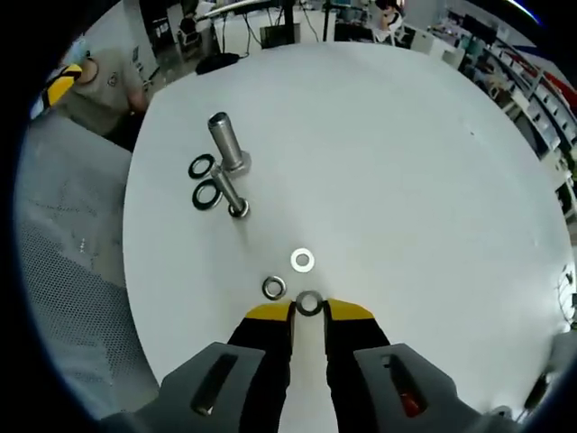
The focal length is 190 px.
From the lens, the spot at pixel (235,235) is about 0.159 meters away.
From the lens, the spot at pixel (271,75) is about 0.281 meters away.
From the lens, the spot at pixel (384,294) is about 0.136 meters away.
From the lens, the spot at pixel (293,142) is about 0.201 meters away.
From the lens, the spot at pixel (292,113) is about 0.225 meters away.
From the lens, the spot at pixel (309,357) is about 0.118 meters away.
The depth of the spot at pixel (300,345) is 0.122 meters.
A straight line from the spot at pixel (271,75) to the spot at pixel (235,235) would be 0.306 meters long.
